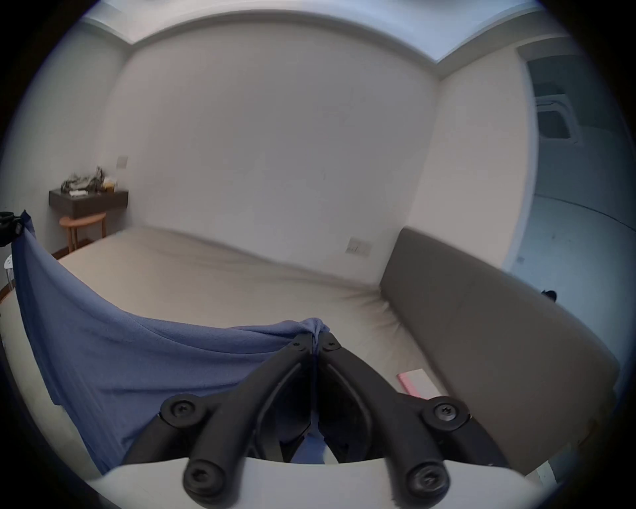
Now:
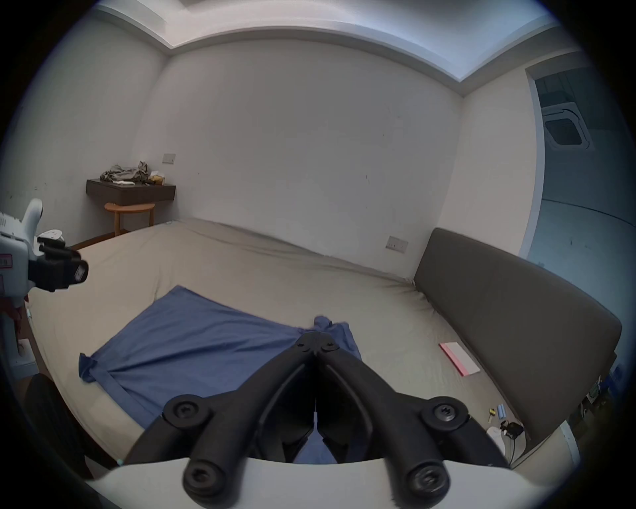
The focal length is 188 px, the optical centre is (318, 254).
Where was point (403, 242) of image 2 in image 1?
[367, 244]
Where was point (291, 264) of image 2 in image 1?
[234, 277]
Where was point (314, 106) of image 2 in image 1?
[266, 96]
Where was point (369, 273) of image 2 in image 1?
[326, 281]
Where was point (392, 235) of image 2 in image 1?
[353, 236]
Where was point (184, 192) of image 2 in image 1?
[137, 197]
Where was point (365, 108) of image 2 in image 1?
[323, 95]
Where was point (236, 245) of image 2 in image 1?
[179, 257]
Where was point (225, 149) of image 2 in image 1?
[173, 150]
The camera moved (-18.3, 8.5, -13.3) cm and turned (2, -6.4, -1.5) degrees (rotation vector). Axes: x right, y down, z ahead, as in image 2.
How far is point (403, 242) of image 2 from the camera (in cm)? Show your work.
In image 1: (367, 244)
Lens distortion: too large to triangulate
Depth by eye ≈ 140.3 cm
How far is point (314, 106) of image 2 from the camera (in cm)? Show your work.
In image 1: (266, 96)
Lens distortion: too large to triangulate
Depth by eye ≈ 113.8 cm
